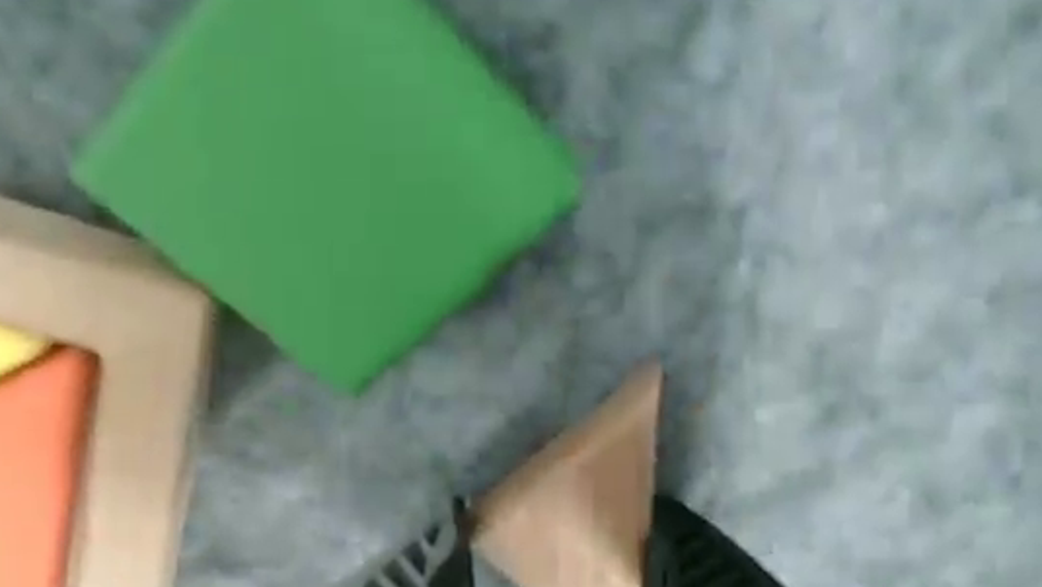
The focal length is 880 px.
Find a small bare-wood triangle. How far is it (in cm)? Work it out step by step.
Position in the image: (579, 500)
Edge pixels: (474, 505), (651, 518)
Apparent size = sqrt((651 - 474)^2 + (518 - 505)^2) = 177 px
Actual size: about 2.3 cm
Depth = focal length * actual size / apparent size = 880 * 2.3 / 177 = 11.4 cm
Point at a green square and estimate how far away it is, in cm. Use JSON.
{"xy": [332, 158], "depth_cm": 8.2}
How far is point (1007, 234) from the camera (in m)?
0.098
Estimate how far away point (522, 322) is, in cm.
10.3
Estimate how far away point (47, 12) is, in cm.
8.2
